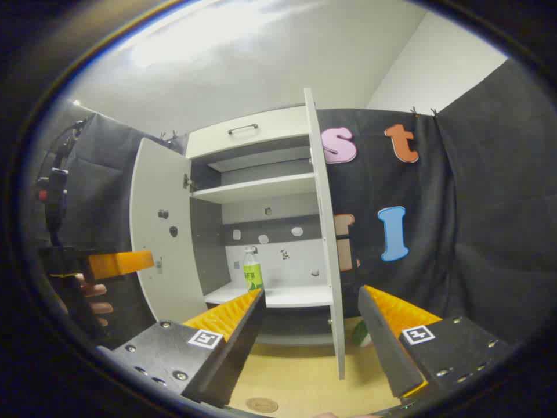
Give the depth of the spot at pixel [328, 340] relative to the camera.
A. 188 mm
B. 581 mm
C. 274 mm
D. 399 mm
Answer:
B
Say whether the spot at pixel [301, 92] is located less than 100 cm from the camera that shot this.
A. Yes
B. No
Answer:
B
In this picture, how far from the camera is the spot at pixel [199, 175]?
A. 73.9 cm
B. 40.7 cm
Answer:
A
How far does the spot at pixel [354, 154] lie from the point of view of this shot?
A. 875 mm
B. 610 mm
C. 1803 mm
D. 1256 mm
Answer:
A
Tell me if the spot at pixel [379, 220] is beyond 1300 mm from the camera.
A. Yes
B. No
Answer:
B
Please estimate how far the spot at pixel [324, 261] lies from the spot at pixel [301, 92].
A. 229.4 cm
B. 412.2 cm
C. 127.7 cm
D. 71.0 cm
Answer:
A
